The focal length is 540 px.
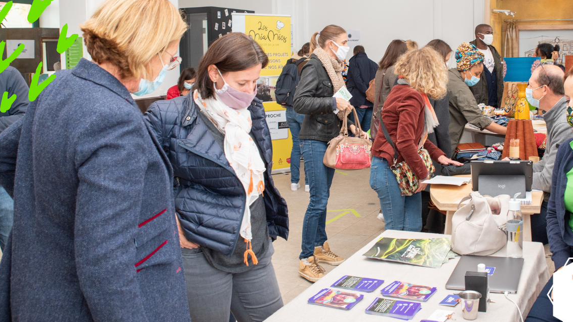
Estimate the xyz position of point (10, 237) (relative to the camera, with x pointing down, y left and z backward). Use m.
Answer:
(0.17, 0.62, -1.25)

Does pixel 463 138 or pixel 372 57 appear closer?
pixel 463 138

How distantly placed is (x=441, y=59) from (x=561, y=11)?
663 centimetres

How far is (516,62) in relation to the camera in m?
6.81

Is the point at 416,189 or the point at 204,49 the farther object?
the point at 204,49

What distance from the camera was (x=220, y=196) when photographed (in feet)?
6.19

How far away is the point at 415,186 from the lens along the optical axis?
324cm

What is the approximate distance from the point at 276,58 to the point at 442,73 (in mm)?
4499

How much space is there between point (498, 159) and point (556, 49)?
187 inches

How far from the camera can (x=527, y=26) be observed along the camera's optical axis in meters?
8.83

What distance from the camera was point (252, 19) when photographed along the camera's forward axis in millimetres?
7145

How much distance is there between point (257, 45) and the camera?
6.48ft

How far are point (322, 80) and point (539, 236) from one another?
1776 millimetres

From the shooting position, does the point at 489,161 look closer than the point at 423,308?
No

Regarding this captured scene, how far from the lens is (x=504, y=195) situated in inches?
91.7

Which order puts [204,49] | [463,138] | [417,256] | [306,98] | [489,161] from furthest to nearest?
[204,49]
[463,138]
[306,98]
[489,161]
[417,256]

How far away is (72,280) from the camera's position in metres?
1.18

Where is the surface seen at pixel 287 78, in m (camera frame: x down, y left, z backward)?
(-1.03, -0.01, -6.77)

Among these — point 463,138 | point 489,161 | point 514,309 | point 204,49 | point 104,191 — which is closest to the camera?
point 104,191

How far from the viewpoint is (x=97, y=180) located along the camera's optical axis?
109 cm

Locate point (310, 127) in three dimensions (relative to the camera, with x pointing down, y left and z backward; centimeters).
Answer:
(-23, -17, -372)

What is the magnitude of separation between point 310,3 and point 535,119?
5.31 metres

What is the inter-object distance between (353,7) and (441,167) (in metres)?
6.17
